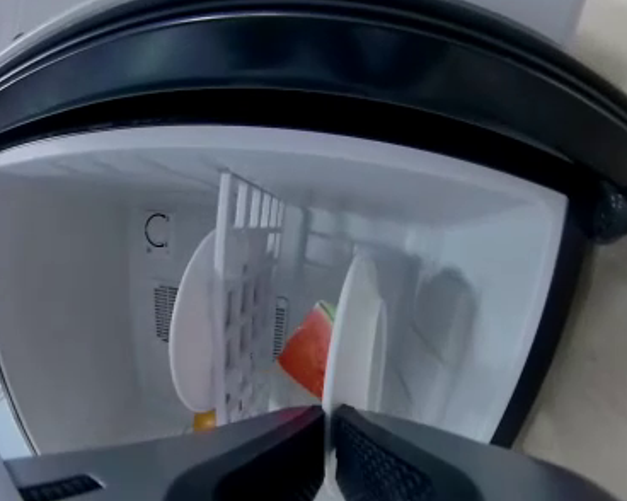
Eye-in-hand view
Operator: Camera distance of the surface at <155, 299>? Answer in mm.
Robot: Estimated at 348 mm.
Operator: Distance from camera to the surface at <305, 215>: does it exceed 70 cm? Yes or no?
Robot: no
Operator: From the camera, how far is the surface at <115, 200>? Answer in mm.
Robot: Roughly 291 mm from the viewpoint.
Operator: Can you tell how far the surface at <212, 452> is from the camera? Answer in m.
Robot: I'd say 0.058 m.
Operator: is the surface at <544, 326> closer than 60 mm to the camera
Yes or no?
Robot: no
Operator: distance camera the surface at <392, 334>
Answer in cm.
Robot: Maybe 29.9 cm.
